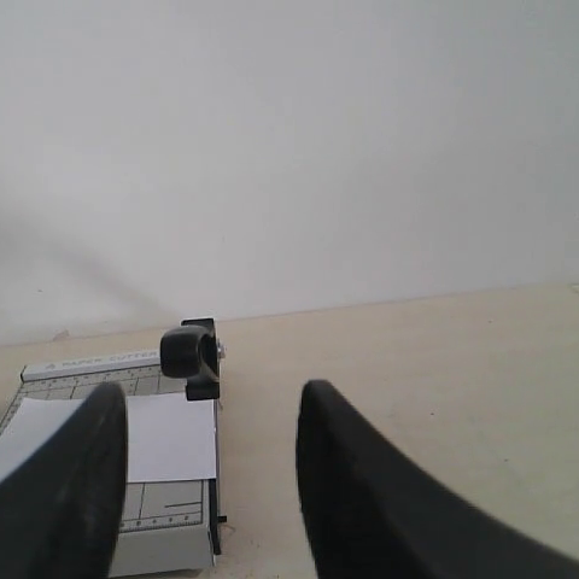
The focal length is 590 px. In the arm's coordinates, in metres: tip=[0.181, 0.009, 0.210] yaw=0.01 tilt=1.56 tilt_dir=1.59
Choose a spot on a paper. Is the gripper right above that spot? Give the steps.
Paper: pixel (170, 427)
Where the gripper would land: below the image
Error right in the image ~ -0.059 m
Error up in the image ~ 0.292 m
Image right, in the arm's axes = (cos(yaw), sin(yaw)) = (cos(0.01), sin(0.01)) = (1.000, 0.010)
Image up, in the arm's axes = (-sin(yaw), cos(yaw)) = (-0.010, 1.000)
Move = error right * image right + error up * image up = -0.059 * (1.000, 0.010) + 0.292 * (-0.010, 1.000) = (-0.062, 0.291) m
Target = tip + move = (0.181, 0.009) + (-0.062, 0.291) = (0.119, 0.300) m
Distance to move = sqrt((-0.062)**2 + 0.291**2) = 0.298 m
Lined up (within 0.02 m)? 0.298 >= 0.02, so no
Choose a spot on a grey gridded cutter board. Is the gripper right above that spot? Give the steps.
Grey gridded cutter board: pixel (164, 536)
Where the gripper would land: below the image
Error right in the image ~ -0.056 m
Error up in the image ~ 0.185 m
Image right, in the arm's axes = (cos(yaw), sin(yaw)) = (cos(0.01), sin(0.01)) = (1.000, 0.010)
Image up, in the arm's axes = (-sin(yaw), cos(yaw)) = (-0.010, 1.000)
Move = error right * image right + error up * image up = -0.056 * (1.000, 0.010) + 0.185 * (-0.010, 1.000) = (-0.058, 0.184) m
Target = tip + move = (0.181, 0.009) + (-0.058, 0.184) = (0.123, 0.193) m
Distance to move = sqrt((-0.058)**2 + 0.184**2) = 0.193 m
Lined up (within 0.02 m)? 0.193 >= 0.02, so no
